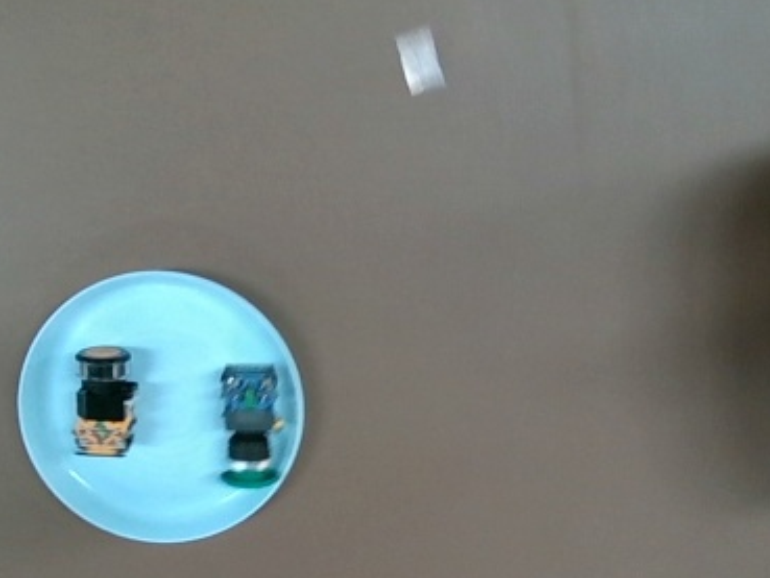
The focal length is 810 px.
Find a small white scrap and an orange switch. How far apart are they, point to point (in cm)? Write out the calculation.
Small white scrap: pixel (418, 61), depth ≈ 49.7 cm
Orange switch: pixel (107, 403), depth ≈ 51.6 cm
Gap in the image plane ≈ 28.8 cm
Depth gap = 51.6 - 49.7 = 1.9 cm
Total distance = √(gap in the image plane² + depth gap²) = √(28.8² + 1.9²) = 28.9 cm
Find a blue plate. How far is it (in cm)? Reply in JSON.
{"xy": [157, 499], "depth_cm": 56.0}
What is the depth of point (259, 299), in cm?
53.1
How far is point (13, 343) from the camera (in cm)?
53.1
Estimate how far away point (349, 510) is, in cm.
57.0
